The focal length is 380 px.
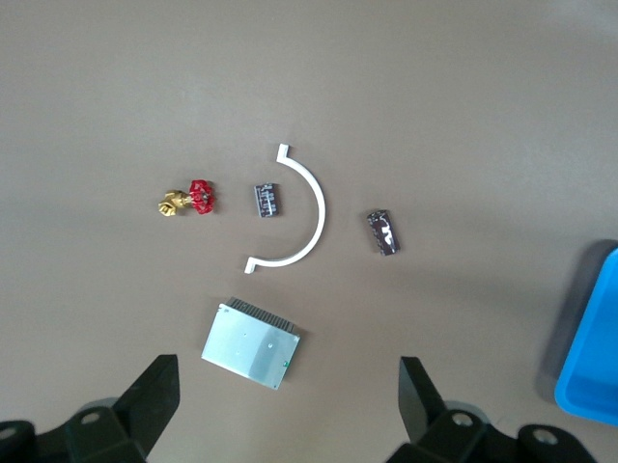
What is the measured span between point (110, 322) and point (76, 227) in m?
0.168

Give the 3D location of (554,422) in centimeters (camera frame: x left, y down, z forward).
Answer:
(-37.8, 29.1, 57.8)

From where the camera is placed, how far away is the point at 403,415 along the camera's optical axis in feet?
0.461

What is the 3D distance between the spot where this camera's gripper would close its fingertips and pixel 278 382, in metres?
0.447

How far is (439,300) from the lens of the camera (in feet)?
1.845

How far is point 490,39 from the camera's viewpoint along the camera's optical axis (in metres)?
0.492

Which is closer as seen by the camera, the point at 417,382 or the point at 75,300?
the point at 417,382

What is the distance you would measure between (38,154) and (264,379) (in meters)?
0.502

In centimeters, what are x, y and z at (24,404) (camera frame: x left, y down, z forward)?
(52.3, 30.8, 67.6)

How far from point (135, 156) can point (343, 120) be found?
12.61 inches

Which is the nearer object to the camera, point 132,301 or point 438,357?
point 438,357

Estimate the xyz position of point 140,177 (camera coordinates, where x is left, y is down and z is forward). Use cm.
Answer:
(26.5, -9.1, 57.6)

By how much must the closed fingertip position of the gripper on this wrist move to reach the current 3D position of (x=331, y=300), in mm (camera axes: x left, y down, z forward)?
(-41, 38, 416)

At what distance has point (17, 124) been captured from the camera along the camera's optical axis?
581 millimetres

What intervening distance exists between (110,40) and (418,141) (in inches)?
18.53

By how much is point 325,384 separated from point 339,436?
0.098 m

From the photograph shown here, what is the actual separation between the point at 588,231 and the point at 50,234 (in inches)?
32.44

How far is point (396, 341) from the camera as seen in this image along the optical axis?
0.582m

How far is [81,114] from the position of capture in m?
0.567

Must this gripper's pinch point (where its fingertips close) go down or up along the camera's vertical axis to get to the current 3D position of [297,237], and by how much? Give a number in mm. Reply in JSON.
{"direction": "up", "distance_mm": 59}

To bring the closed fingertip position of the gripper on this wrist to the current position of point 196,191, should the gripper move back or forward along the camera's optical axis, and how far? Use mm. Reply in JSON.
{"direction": "forward", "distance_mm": 361}

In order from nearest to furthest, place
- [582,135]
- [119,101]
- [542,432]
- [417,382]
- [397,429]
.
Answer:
[542,432], [417,382], [582,135], [119,101], [397,429]

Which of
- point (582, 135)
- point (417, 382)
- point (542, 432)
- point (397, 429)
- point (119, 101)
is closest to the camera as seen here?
point (542, 432)

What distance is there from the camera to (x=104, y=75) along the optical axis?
21.78 inches

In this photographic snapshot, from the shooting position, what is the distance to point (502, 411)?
58.4 cm

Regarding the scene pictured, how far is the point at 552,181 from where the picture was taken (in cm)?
51.6

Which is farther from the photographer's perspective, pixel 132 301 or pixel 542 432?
pixel 132 301
